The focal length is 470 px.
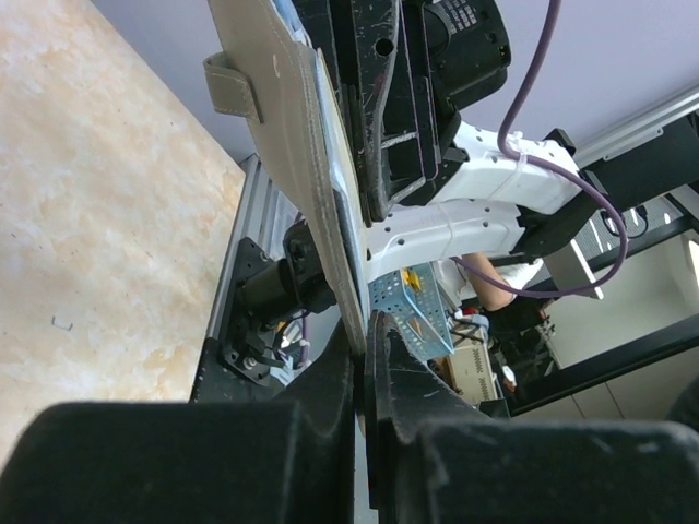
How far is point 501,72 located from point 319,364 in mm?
275

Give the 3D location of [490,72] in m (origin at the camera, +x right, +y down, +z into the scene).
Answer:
(0.090, -0.121, 0.296)

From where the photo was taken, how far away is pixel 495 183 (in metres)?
0.418

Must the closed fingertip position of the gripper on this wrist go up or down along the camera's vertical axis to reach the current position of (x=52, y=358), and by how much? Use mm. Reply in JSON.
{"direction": "down", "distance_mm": 45}

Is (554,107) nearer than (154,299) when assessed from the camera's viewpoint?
No

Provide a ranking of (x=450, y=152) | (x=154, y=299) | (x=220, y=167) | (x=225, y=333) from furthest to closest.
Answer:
(x=220, y=167), (x=225, y=333), (x=154, y=299), (x=450, y=152)

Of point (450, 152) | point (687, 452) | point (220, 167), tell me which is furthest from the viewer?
point (220, 167)

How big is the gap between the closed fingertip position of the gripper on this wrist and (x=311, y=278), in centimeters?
32.5

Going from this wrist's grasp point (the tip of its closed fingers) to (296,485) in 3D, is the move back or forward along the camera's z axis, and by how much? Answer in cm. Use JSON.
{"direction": "back", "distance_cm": 11.5}

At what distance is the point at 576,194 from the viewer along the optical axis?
1.565ft

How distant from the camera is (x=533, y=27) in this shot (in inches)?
25.52

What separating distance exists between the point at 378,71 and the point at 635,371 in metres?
4.652

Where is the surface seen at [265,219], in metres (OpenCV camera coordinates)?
(-0.121, -0.061, 0.694)

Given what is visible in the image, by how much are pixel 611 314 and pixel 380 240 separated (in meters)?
4.634

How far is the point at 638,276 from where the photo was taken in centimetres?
439.3

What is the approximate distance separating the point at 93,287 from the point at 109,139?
17.9cm

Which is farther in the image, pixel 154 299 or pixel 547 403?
pixel 547 403

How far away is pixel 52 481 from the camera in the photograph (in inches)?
1.23

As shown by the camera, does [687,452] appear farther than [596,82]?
No

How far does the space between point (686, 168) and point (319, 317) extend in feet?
2.401

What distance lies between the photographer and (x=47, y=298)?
34.0cm

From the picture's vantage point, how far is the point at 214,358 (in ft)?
1.514

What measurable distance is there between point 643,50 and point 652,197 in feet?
0.994

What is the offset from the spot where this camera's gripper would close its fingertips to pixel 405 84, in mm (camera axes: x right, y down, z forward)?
(20, -102, 70)

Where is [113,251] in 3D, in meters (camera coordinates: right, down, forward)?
(-0.204, -0.009, 0.415)

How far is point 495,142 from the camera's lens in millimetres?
416

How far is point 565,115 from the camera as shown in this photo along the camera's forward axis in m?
0.742
